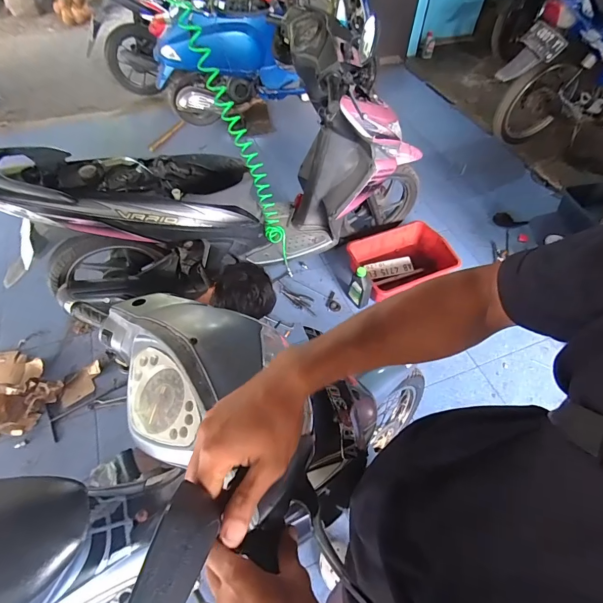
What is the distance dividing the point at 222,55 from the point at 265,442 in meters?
2.758

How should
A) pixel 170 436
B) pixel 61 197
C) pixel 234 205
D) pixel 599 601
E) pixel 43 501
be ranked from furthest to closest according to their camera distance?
pixel 234 205 → pixel 61 197 → pixel 43 501 → pixel 170 436 → pixel 599 601

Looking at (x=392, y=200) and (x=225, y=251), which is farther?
(x=392, y=200)

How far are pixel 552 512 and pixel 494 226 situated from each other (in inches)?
90.76

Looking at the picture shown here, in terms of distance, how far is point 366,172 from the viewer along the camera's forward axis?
5.106 ft

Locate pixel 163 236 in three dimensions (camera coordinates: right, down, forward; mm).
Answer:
(-506, -238, 1334)

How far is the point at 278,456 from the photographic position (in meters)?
0.306

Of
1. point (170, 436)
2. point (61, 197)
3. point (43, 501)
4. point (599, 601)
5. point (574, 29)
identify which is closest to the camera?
point (599, 601)

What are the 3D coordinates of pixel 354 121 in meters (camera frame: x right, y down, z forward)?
(0.188, -0.634, 1.285)

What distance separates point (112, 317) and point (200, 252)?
953 millimetres

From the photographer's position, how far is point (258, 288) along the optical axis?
1156mm

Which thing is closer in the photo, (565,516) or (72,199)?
(565,516)

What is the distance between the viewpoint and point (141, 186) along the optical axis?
1.263m

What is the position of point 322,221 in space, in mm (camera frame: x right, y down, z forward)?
(103, -392, 1796)

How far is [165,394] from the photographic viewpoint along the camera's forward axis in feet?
1.560

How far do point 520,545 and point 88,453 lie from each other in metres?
1.633

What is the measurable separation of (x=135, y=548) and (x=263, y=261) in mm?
1117

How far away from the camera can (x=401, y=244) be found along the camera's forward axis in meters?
2.071

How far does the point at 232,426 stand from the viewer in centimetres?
30.2

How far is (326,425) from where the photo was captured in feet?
2.476

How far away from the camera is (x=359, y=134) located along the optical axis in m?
1.346

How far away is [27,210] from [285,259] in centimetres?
96.3

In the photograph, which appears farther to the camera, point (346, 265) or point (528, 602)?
point (346, 265)
